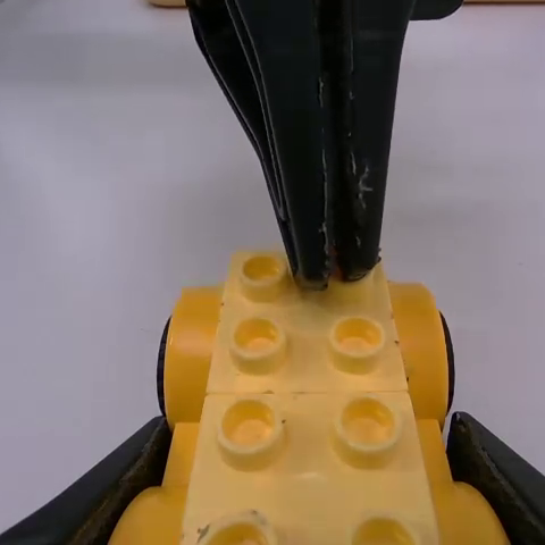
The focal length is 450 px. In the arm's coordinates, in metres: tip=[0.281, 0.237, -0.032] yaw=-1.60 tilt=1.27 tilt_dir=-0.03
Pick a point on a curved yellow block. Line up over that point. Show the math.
Curved yellow block: at (193, 323)
Going straight down, the gripper lands at: (313, 440)
Offset right in the image ≈ -0.024 m
Offset up in the image ≈ 0.014 m
Image right, in the arm's axes = (cos(yaw), sin(yaw)) = (cos(-1.60), sin(-1.60)) = (-0.029, -1.000)
Image up, in the arm's axes = (-sin(yaw), cos(yaw)) = (1.000, -0.029)
Move = offset right × image right + offset up × image up = -0.024 × (-0.029, -1.000) + 0.014 × (1.000, -0.029) = (0.015, 0.024) m
Target = tip + move = (0.281, 0.237) + (0.015, 0.024) = (0.296, 0.261) m
Length of the move = √(0.015² + 0.024²) = 0.028 m
Already lined up (within 0.02 m)? 0.028 ≥ 0.02, so no
